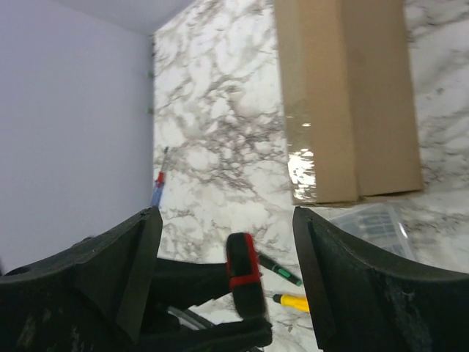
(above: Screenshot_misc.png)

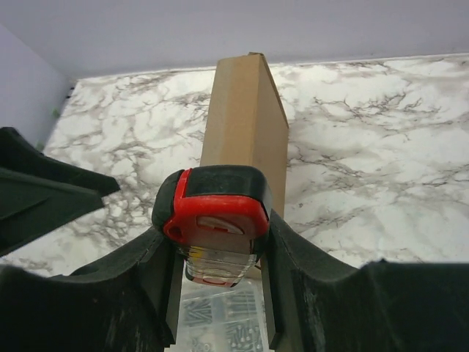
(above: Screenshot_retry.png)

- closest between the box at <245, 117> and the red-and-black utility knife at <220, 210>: red-and-black utility knife
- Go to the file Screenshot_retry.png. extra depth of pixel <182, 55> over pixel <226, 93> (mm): 295
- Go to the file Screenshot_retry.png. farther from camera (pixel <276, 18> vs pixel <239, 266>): pixel <276, 18>
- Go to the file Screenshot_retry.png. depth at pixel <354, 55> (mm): 535
